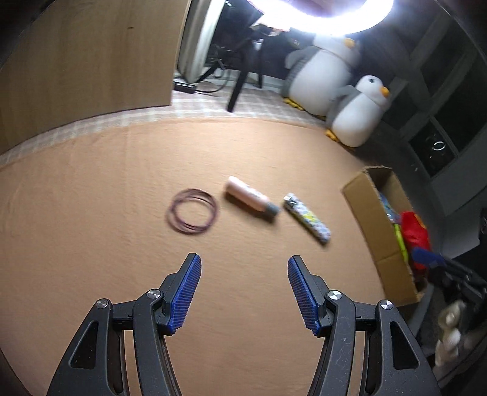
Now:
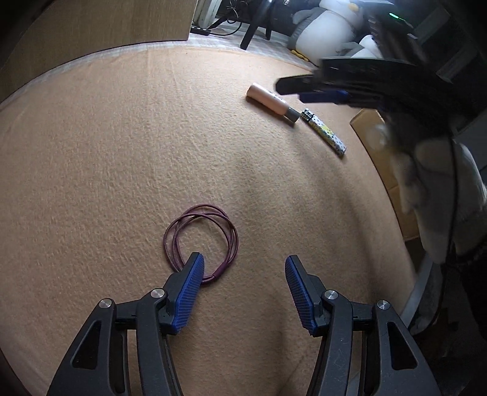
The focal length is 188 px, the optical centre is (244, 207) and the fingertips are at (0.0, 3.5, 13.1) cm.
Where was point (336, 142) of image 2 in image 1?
[320, 230]
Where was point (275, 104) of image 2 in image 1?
[254, 201]
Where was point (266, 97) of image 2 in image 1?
[244, 195]
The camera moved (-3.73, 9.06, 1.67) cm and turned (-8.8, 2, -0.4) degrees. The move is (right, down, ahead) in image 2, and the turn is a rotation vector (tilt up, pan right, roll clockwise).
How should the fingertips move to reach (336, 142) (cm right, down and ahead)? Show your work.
In image 1: (320, 230)
Lens distortion: too large to triangulate
Depth by eye ≈ 24.2 cm
Right of the camera ≈ 13.7 cm
Down from the camera ≈ -9.6 cm
Offset = (right, down, depth) - fingertips = (13.7, -9.6, 24.2) - (0.0, 3.5, 13.1) = (13.7, -13.1, 11.1) cm
Is that point where the fingertips would close? no
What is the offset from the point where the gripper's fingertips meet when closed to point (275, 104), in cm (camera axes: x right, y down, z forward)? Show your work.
In image 1: (254, 201)
Lens distortion: too large to triangulate
Depth by eye ≈ 21.6 cm
Right of the camera ≈ 4.1 cm
Down from the camera ≈ -13.5 cm
Offset = (right, down, depth) - fingertips = (4.1, -13.5, 21.6) - (0.0, 3.5, 13.1) = (4.1, -17.0, 8.5) cm
Is that point where the fingertips would close? no
